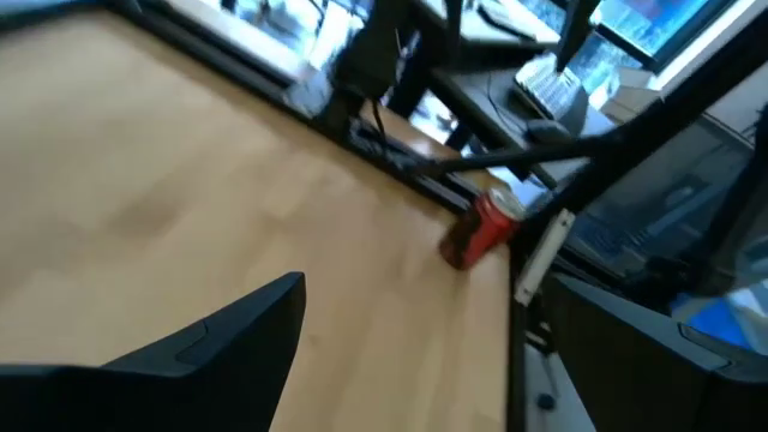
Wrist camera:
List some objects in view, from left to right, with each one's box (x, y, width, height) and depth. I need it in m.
- red soda can: [439, 188, 85, 82], 0.486 m
- black computer mouse: [527, 119, 47, 25], 0.798 m

